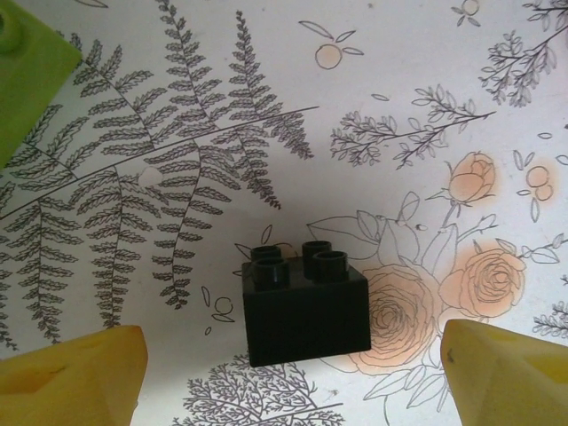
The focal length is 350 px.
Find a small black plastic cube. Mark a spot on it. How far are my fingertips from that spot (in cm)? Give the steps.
Where the fingertips would meet: at (293, 340), depth ~ 9.4 cm
Small black plastic cube: at (306, 302), depth ~ 8.5 cm
Ahead = object depth - fingertip depth = 8.5 - 9.4 = -0.9 cm
Right of the fingertips ~ 0.3 cm
Down from the fingertips ~ -1.3 cm
Straight-line distance = sqrt(ahead**2 + right**2 + down**2) = sqrt((-0.9)**2 + 0.3**2 + (-1.3)**2) = 1.6 cm
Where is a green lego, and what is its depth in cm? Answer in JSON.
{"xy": [38, 59], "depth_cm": 8.7}
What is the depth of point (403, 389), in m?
0.125
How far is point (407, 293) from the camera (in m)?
0.122
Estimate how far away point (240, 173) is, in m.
0.110
